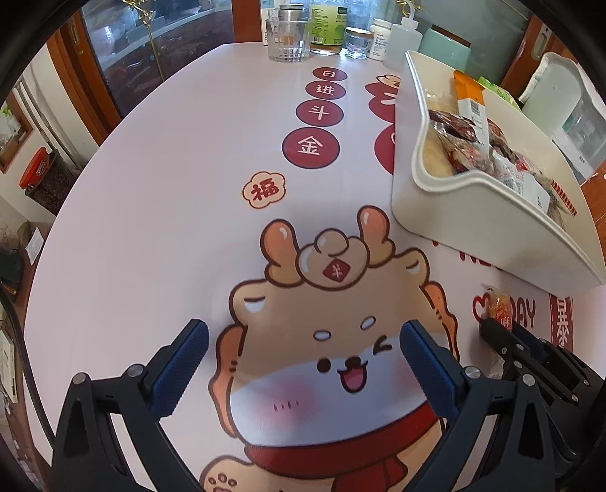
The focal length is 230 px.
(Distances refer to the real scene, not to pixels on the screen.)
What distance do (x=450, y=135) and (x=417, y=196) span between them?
3.98 inches

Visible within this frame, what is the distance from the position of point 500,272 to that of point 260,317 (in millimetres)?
224

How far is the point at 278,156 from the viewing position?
20.1 centimetres

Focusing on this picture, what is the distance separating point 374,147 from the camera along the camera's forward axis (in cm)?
21.3

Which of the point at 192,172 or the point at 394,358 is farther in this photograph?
the point at 192,172

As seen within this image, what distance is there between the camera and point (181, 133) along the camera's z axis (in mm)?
216

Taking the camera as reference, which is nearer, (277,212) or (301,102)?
(277,212)

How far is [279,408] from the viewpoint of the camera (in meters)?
0.124

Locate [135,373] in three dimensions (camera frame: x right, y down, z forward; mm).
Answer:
(-60, 42, 61)

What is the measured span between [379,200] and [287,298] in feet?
0.368

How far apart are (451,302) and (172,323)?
0.209 meters

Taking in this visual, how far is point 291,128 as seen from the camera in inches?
8.60

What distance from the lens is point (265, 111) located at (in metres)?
0.230

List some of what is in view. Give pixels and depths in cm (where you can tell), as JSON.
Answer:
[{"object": "green-labelled bottle", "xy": [327, 27]}, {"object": "white appliance", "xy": [557, 94]}, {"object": "bin", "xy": [454, 211], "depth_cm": 12.7}]

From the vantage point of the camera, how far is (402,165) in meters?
0.159

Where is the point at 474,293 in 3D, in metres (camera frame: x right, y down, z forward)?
(0.148, 0.032, 0.158)

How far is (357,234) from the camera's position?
173 millimetres

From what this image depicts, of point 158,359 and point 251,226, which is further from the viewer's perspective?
point 251,226
